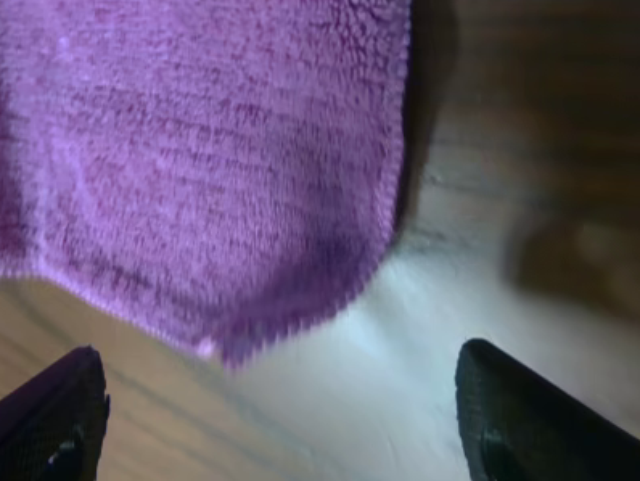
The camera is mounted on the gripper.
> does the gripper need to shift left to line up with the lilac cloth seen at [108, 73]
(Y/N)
Y
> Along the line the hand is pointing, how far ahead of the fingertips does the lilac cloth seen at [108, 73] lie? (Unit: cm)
7.4 cm
